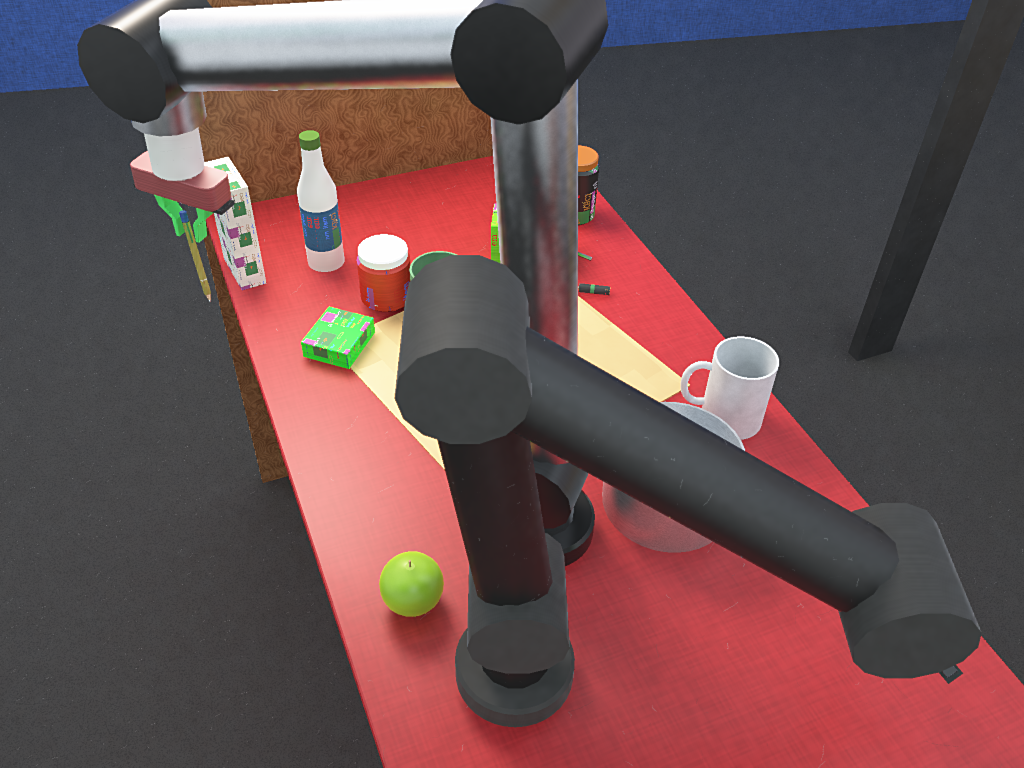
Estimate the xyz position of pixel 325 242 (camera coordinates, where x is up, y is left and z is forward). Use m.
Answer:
(0.225, 0.297, 1.538)

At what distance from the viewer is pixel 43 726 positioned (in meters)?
1.765

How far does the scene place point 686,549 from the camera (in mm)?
1185

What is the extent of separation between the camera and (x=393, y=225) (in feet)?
5.500

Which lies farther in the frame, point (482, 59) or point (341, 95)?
point (341, 95)

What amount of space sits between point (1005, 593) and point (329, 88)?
5.923 feet

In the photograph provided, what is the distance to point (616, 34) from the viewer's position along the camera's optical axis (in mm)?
3830

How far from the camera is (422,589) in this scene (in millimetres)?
1073

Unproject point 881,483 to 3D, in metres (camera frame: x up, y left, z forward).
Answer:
(-0.230, -0.854, 2.231)

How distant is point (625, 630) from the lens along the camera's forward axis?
1106mm

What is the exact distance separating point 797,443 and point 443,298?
77.6 cm

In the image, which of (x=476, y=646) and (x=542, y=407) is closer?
(x=542, y=407)

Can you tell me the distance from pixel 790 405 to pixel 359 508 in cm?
148.4

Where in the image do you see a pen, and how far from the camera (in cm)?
(195, 253), 110.7 cm

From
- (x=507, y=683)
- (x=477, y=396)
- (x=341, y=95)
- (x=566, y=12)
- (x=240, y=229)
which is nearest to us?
(x=477, y=396)

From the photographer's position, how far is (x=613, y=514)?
120.3cm

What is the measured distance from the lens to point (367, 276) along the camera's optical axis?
1.459m

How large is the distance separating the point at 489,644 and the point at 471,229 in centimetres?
91.2
